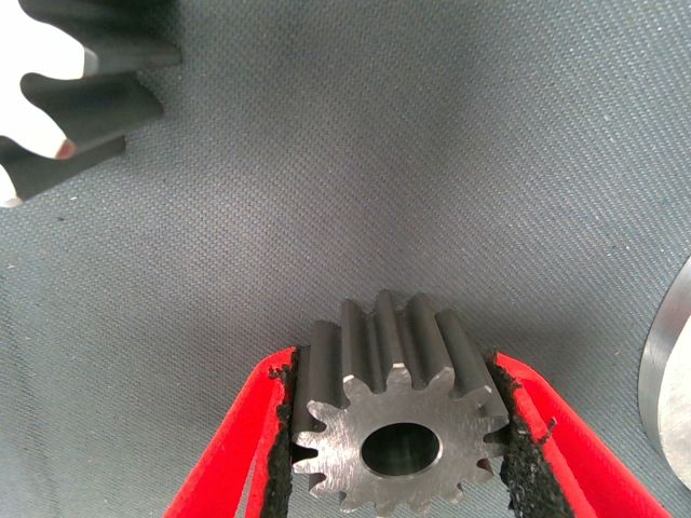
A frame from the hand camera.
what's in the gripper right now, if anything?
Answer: It's holding a small metal gear with a round hole through its centre.
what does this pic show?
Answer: A gripper with red fingers and dark, worn-looking pads holds a small metal gear over a grey woven-textured surface, with other metal parts partly in view.
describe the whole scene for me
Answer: Two red gripper fingers with ragged dark pads come in from the bottom and pinch a toothed metal gear with a round bore. The surface behind is grey with a fine woven texture. Part of a coarser-toothed gear, brightly overexposed, is at the top left, and a smooth round metal part is cut off at the right edge.
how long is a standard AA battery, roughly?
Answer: About 50 mm
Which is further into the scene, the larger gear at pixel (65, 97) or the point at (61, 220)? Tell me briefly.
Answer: The farther one is the point at (61, 220).
